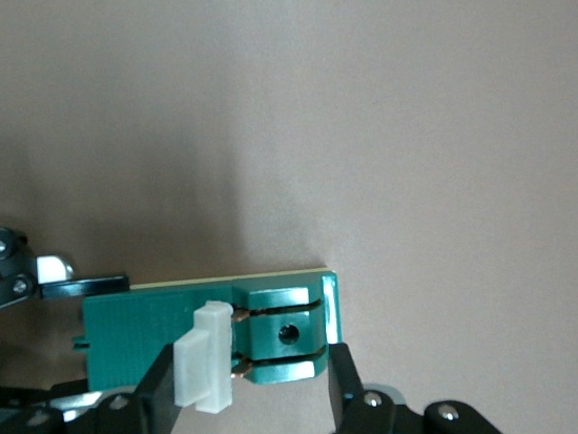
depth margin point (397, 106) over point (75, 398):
5.0 centimeters
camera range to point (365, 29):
23.0 centimeters
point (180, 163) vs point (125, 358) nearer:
point (125, 358)
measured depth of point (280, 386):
21.9 centimeters
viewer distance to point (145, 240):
21.0 centimeters
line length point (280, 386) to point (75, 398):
10.1 centimeters
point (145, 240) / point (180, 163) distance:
4.4 centimeters
